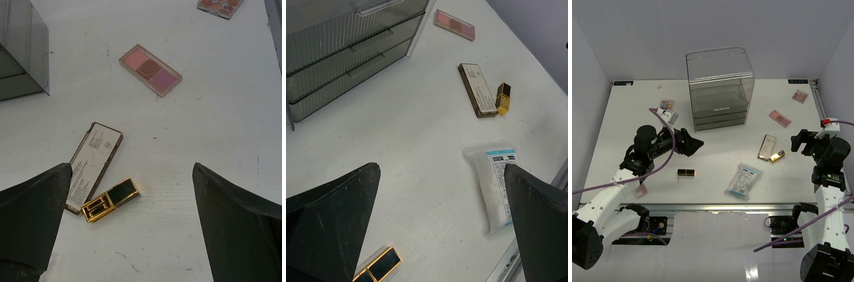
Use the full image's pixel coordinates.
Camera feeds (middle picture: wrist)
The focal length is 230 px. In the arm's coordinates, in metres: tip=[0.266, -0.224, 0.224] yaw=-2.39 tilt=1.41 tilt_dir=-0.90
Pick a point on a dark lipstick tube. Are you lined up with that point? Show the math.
Dark lipstick tube: pixel (377, 267)
Going straight down, the gripper lands at: (378, 222)
Gap right in the image ≈ 0.004 m
Gap up in the image ≈ -0.056 m
Image right, in the arm's axes = (cos(yaw), sin(yaw)) = (cos(-2.39), sin(-2.39)) = (-0.731, -0.683)
Image up, in the arm's axes = (-sin(yaw), cos(yaw)) = (0.683, -0.731)
Move = gap right · image right + gap up · image up = 0.004 · (-0.731, -0.683) + (-0.056) · (0.683, -0.731) = (-0.041, 0.038) m
Goal = tip + move = (0.266, -0.224) + (-0.041, 0.038) = (0.225, -0.186) m
Distance to move = √((-0.041)² + 0.038²) = 0.056 m
Lined up (within 0.02 m)? 0.056 ≥ 0.02, so no
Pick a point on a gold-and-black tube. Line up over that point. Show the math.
Gold-and-black tube: pixel (503, 97)
Going straight down, the gripper lands at: (378, 222)
Gap right in the image ≈ 0.219 m
Gap up in the image ≈ 0.273 m
Image right, in the arm's axes = (cos(yaw), sin(yaw)) = (cos(-2.39), sin(-2.39)) = (-0.731, -0.683)
Image up, in the arm's axes = (-sin(yaw), cos(yaw)) = (0.683, -0.731)
Move = gap right · image right + gap up · image up = 0.219 · (-0.731, -0.683) + 0.273 · (0.683, -0.731) = (0.026, -0.349) m
Goal = tip + move = (0.266, -0.224) + (0.026, -0.349) = (0.292, -0.573) m
Distance to move = √(0.026² + (-0.349)²) = 0.350 m
Lined up before moving (within 0.02 m)? 0.350 ≥ 0.02, so no
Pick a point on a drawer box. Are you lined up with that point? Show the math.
Drawer box: pixel (342, 53)
Going straight down, the gripper lands at: (378, 222)
Gap right in the image ≈ -0.090 m
Gap up in the image ≈ 0.169 m
Image right, in the arm's axes = (cos(yaw), sin(yaw)) = (cos(-2.39), sin(-2.39)) = (-0.731, -0.683)
Image up, in the arm's axes = (-sin(yaw), cos(yaw)) = (0.683, -0.731)
Move = gap right · image right + gap up · image up = -0.090 · (-0.731, -0.683) + 0.169 · (0.683, -0.731) = (0.181, -0.062) m
Goal = tip + move = (0.266, -0.224) + (0.181, -0.062) = (0.447, -0.286) m
Distance to move = √(0.181² + (-0.062)²) = 0.191 m
Lined up (within 0.02 m)? 0.191 ≥ 0.02, so no
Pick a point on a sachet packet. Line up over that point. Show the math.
Sachet packet: pixel (492, 182)
Going straight down, the gripper lands at: (378, 222)
Gap right in the image ≈ 0.167 m
Gap up in the image ≈ 0.071 m
Image right, in the arm's axes = (cos(yaw), sin(yaw)) = (cos(-2.39), sin(-2.39)) = (-0.731, -0.683)
Image up, in the arm's axes = (-sin(yaw), cos(yaw)) = (0.683, -0.731)
Move = gap right · image right + gap up · image up = 0.167 · (-0.731, -0.683) + 0.071 · (0.683, -0.731) = (-0.074, -0.166) m
Goal = tip + move = (0.266, -0.224) + (-0.074, -0.166) = (0.192, -0.390) m
Distance to move = √((-0.074)² + (-0.166)²) = 0.182 m
Lined up before moving (within 0.02 m)? 0.182 ≥ 0.02, so no
